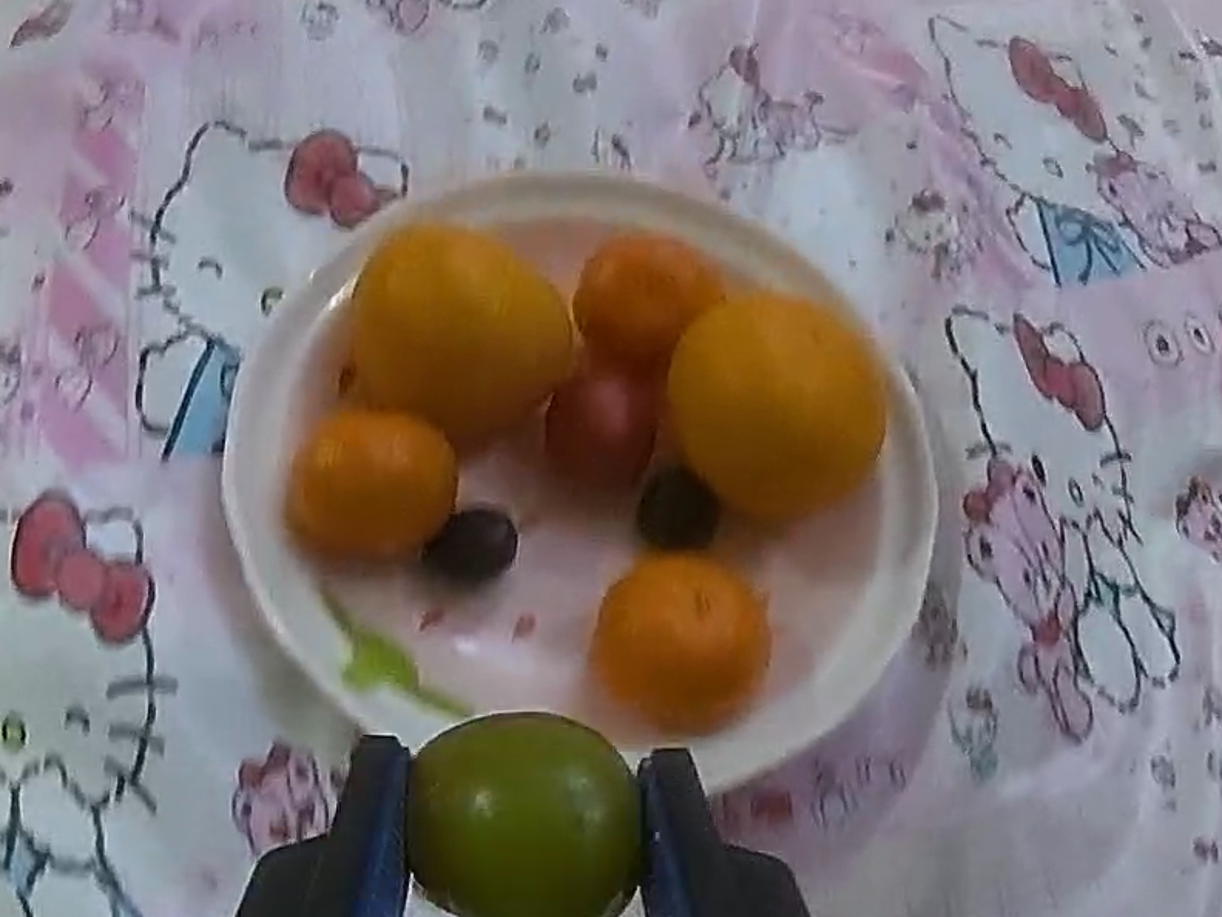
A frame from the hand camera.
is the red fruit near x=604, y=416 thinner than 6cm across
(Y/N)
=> Y
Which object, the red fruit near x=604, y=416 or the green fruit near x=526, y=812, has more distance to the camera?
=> red fruit
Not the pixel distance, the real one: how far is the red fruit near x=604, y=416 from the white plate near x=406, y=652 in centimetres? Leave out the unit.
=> 8.4
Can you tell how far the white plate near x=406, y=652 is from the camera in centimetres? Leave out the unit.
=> 24.6
